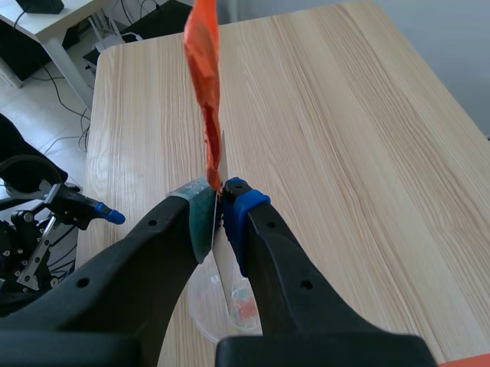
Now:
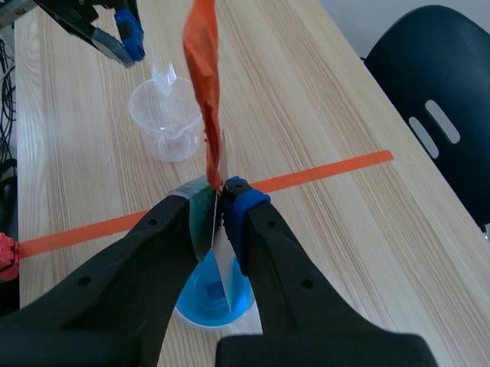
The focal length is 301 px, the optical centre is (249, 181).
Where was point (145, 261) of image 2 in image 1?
on the gripper
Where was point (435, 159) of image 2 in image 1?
out of view
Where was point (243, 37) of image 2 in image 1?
[332, 133]
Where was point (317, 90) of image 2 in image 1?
[433, 221]
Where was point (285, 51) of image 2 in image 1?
[388, 155]
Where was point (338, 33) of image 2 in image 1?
[463, 125]
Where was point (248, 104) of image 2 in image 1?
[335, 240]
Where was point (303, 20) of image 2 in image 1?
[412, 106]
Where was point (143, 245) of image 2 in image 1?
on the gripper
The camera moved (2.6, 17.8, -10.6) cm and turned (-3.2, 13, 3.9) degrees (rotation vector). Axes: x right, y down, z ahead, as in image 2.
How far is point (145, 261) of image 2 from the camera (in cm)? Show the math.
Same point in image 1: it moves with the camera, so can't triangulate
Depth by eye ≈ 7.7 cm
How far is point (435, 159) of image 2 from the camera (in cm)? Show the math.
Same point in image 1: out of view, so can't triangulate
Depth by eye ≈ 64.9 cm
